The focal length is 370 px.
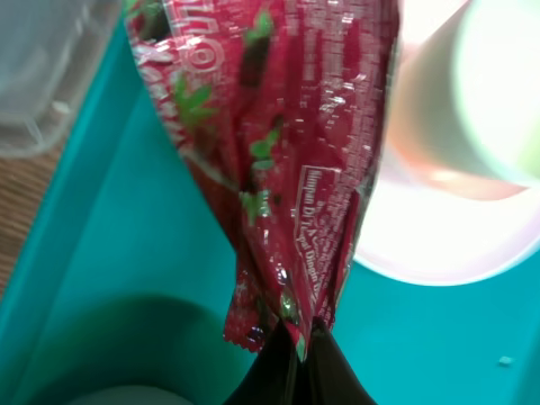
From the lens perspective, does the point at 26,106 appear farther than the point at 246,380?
Yes

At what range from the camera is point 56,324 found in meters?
0.18

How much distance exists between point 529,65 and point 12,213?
0.22 m

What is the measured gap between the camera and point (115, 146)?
182mm

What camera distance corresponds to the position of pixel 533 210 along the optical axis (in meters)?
0.20

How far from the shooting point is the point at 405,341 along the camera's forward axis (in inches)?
8.24

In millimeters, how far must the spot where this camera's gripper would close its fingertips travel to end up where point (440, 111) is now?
86

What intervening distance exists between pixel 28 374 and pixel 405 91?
0.22 metres

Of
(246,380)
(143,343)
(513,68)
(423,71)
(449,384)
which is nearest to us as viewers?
(246,380)

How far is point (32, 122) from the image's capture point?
17.2 centimetres

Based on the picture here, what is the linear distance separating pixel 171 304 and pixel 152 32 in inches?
5.11

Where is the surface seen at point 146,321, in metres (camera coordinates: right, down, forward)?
(-0.061, 0.060, 0.189)

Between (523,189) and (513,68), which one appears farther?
(523,189)

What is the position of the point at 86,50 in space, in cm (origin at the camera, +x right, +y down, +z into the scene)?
(-8.4, -7.0, 17.5)

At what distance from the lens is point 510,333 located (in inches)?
8.65

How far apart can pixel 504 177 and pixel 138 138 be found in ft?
0.53

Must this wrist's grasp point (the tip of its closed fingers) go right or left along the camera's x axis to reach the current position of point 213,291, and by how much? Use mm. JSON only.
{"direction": "left", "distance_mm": 37}

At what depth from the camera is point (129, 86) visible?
0.18 meters

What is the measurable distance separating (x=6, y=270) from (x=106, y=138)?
0.254ft

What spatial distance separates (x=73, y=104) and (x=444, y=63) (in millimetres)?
155

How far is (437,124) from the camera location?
4.90 inches

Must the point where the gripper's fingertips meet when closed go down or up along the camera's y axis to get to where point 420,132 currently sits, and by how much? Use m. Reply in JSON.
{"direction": "up", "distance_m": 0.062}

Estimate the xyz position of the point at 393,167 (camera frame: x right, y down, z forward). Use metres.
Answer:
(0.066, -0.019, 0.192)

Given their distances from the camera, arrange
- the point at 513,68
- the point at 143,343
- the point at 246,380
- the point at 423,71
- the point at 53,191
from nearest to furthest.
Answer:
the point at 246,380 < the point at 513,68 < the point at 423,71 < the point at 53,191 < the point at 143,343

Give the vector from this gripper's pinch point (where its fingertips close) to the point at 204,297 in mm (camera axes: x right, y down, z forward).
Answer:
(-41, 15, 97)

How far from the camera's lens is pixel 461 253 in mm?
194

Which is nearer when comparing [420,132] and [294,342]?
[294,342]
